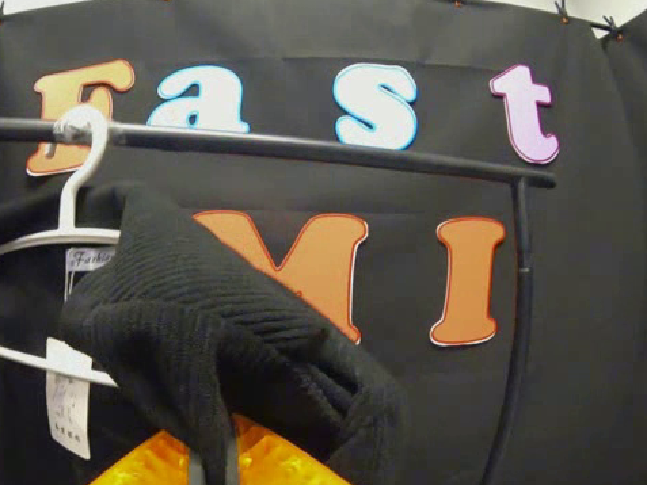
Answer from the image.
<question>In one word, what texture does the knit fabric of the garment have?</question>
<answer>Ribbed</answer>
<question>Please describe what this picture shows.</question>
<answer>A dark knit garment and a white hanger are seen at a black clothes rail, in front of a black backdrop decorated with large colourful letters, with a shiny orange-yellow object at the bottom edge.</answer>
<question>Tell me how far into the scene the black ribbed knit garment at (213, 335) sits, measured from the camera.</question>
<answer>12.6 cm</answer>
<question>Where along the depth axis is the black rail at (281, 142), counting from the camera?</question>
<answer>32.1 cm</answer>
<question>Would you say the spot at (269, 375) lies more than 7.9 cm from where the camera is?</question>
<answer>yep</answer>
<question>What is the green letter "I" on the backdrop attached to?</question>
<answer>The letter "I" is orange rather than green, and it is on the black backdrop.</answer>
<question>How far is the spot at (38, 351) from me, looking through this camera?</question>
<answer>26.5 cm</answer>
